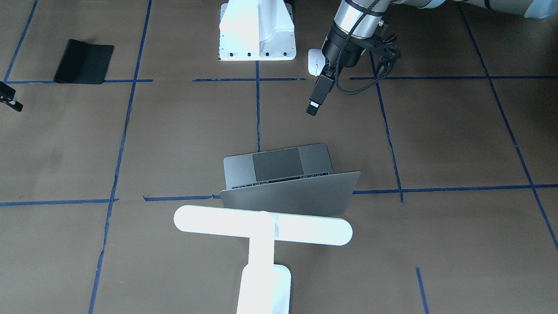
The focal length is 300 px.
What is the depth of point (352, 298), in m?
0.739
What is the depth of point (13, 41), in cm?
101.3
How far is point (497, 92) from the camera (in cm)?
101.7
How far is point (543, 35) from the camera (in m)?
1.135
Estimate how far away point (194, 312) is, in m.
0.713
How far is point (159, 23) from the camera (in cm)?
107.4
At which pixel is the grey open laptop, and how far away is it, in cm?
(302, 182), 64.2 cm
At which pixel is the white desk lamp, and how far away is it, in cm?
(265, 288), 41.6 cm
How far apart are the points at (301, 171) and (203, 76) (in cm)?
45.9
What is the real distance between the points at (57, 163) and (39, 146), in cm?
8.3
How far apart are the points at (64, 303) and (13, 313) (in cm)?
11.1
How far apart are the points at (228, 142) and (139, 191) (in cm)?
27.9
